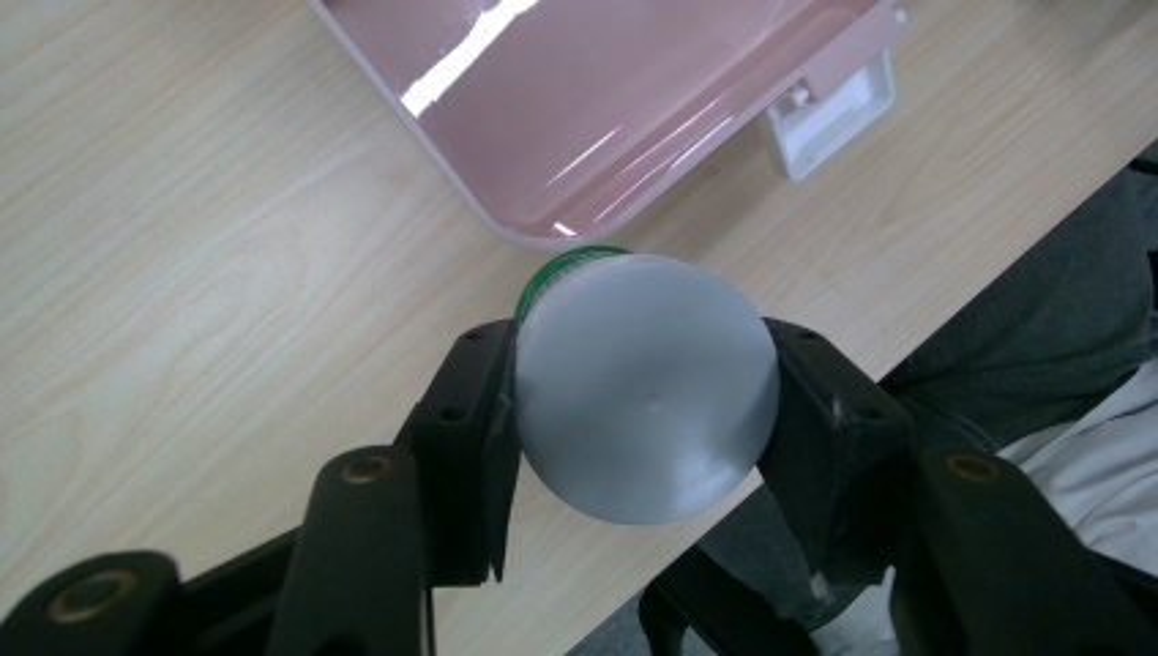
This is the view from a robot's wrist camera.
camera to the small bottle distance pls
8.7 centimetres

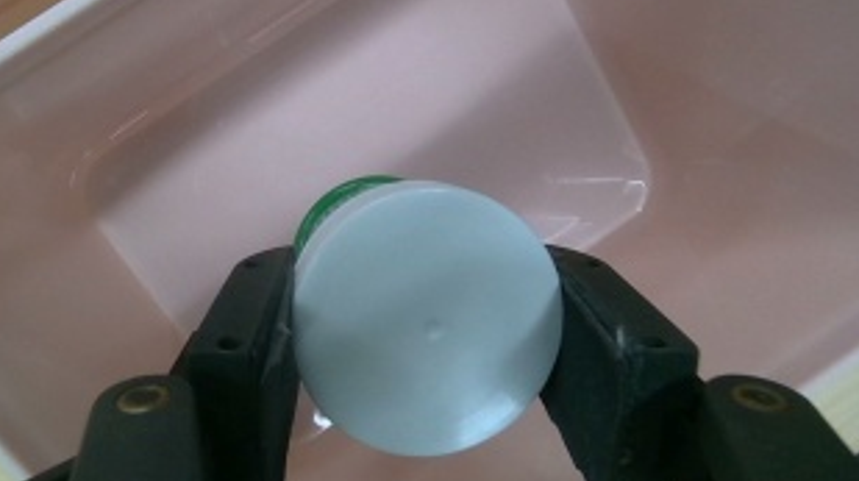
camera to the small round container distance pls
8.7 centimetres

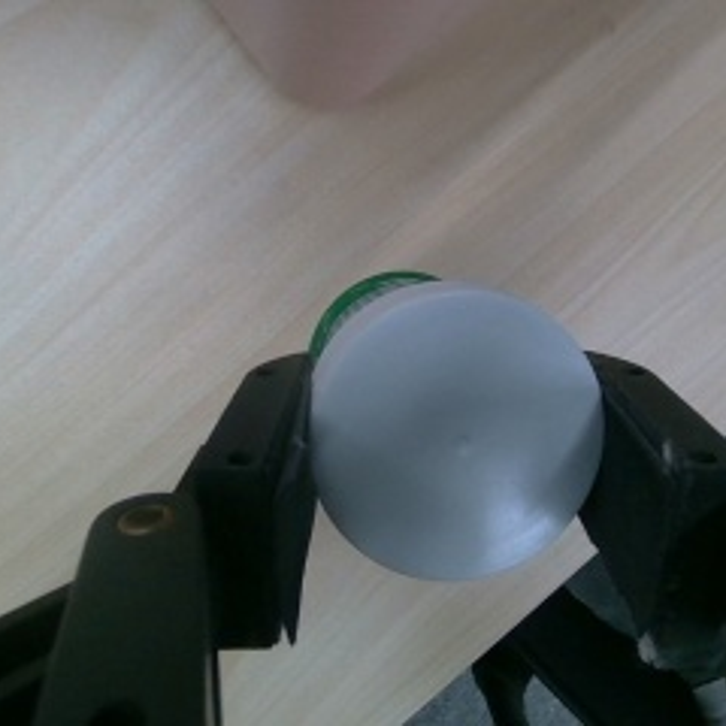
camera to the small bottle located at (455, 391) distance pls
8.6 centimetres

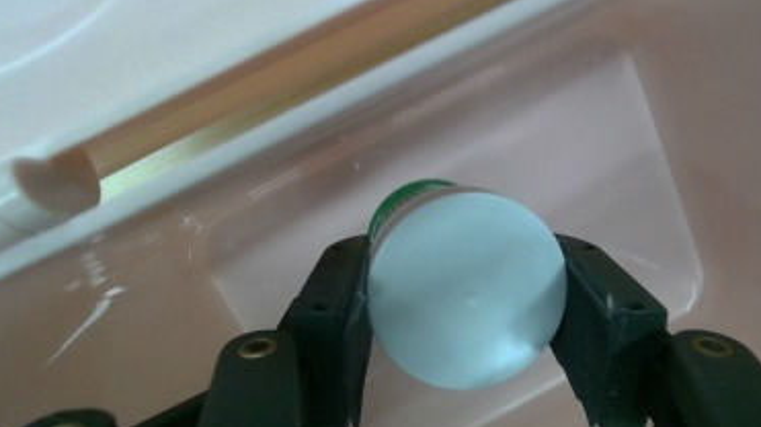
camera to the small round container distance pls
8.7 centimetres

